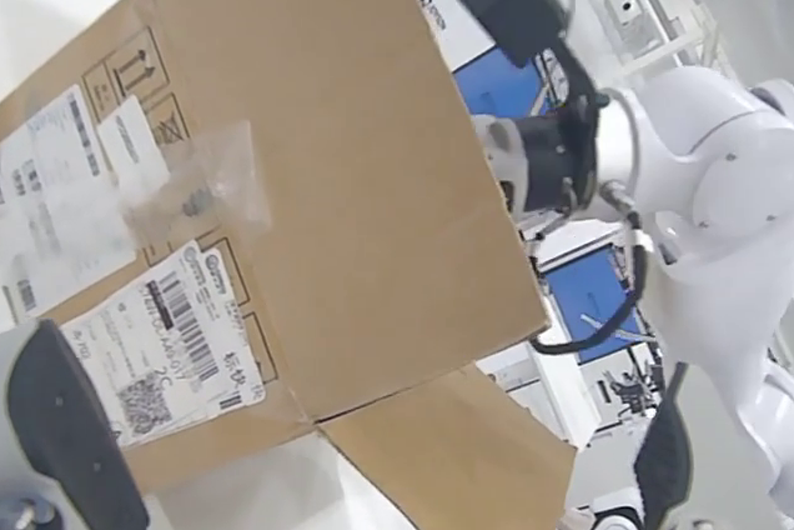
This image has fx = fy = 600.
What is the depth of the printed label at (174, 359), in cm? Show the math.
Real size ~ 8.0 cm
Edge pixels: (134, 280), (205, 420)
Size in the image = sqrt((205 - 134)**2 + (420 - 280)**2) = 157 px
Depth = focal length * real size / size in the image = 600 * 8.0 / 157 = 30.6 cm
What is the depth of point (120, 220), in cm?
29.6
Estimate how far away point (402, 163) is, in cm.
23.7
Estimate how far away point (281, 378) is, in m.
0.269
